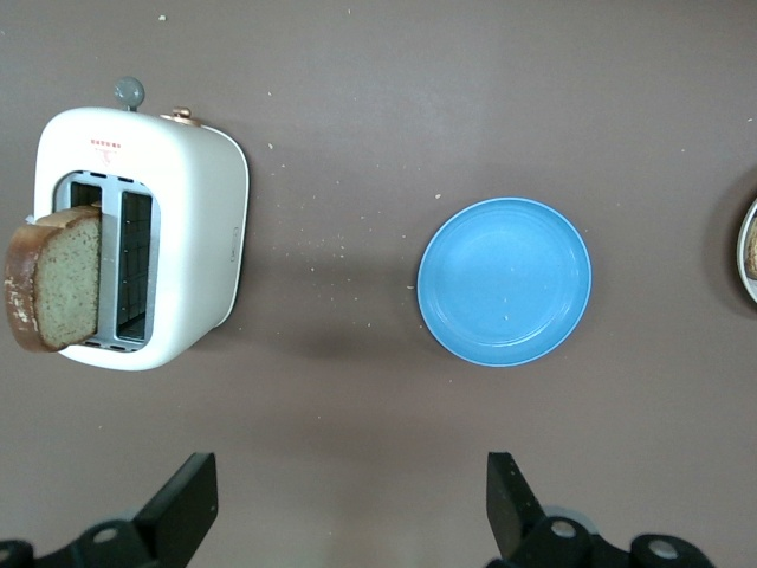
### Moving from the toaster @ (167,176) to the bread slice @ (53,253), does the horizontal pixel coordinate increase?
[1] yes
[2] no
[2] no

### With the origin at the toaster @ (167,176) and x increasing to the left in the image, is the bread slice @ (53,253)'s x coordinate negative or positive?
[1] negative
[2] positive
[2] positive

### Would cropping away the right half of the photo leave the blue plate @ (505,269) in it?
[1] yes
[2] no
[2] no

